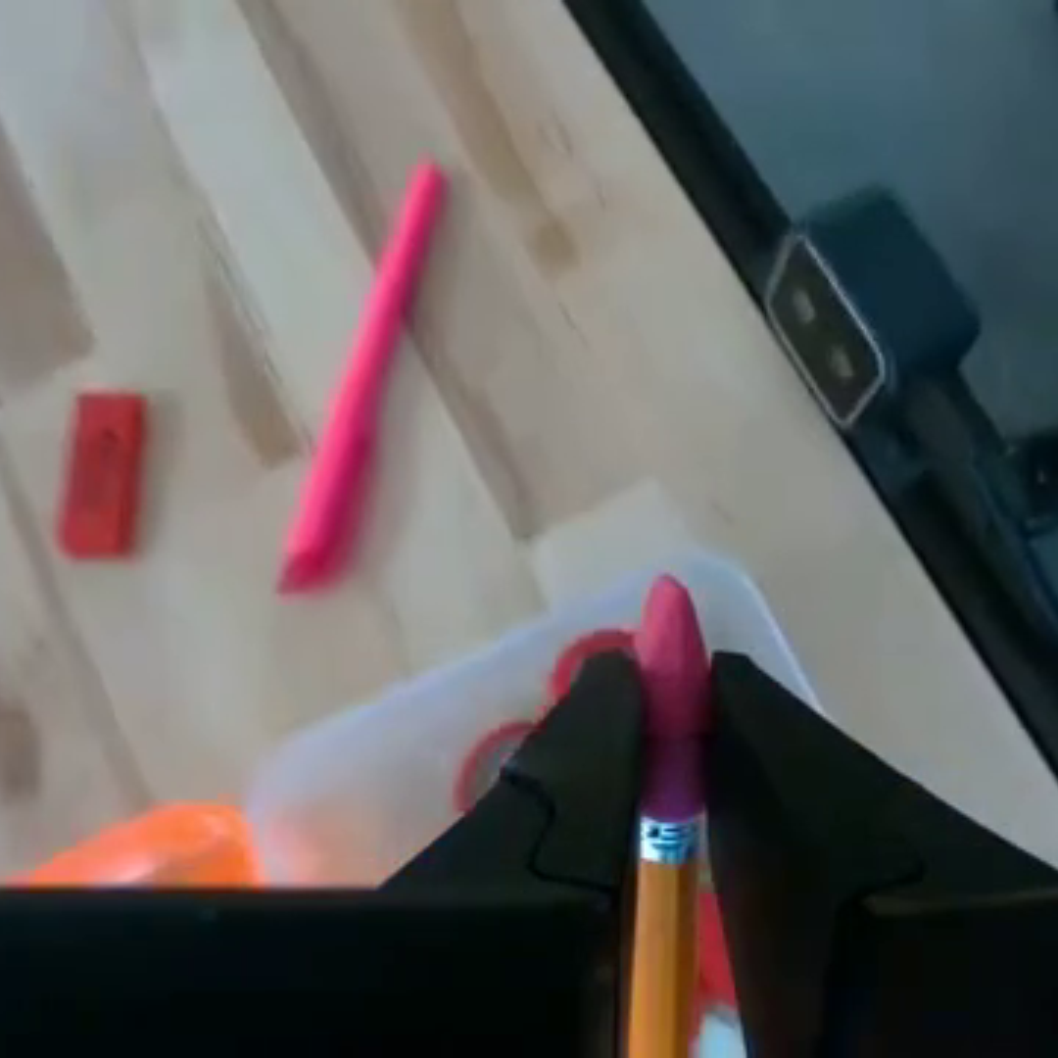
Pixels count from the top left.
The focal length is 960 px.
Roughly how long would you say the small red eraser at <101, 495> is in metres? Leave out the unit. 0.050
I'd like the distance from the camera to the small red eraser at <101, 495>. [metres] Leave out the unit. 0.280
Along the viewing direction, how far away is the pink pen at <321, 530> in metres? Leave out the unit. 0.267
